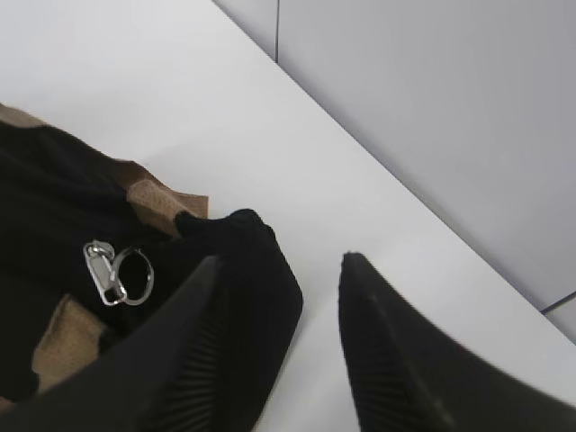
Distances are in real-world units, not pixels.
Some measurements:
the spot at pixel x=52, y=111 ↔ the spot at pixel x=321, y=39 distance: 28.6 centimetres.
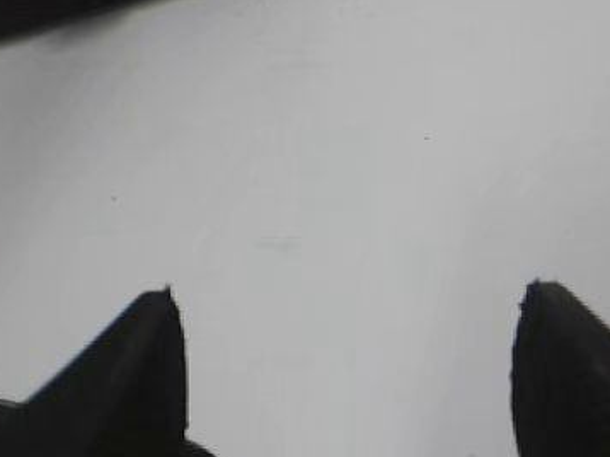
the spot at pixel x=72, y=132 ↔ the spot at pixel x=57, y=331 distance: 10.5 centimetres.
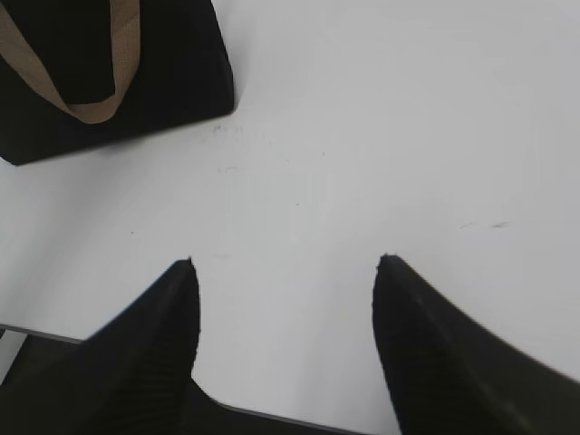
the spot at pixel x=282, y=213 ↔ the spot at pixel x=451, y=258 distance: 15.1 centimetres.
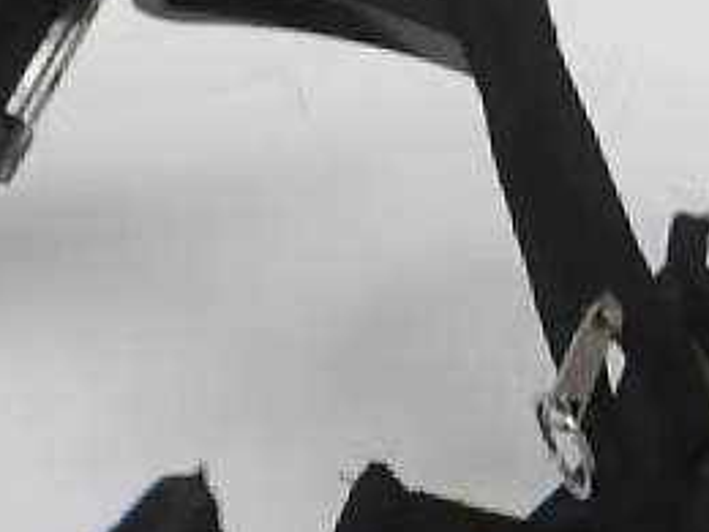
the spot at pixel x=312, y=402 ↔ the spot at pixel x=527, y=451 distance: 8.4 centimetres.
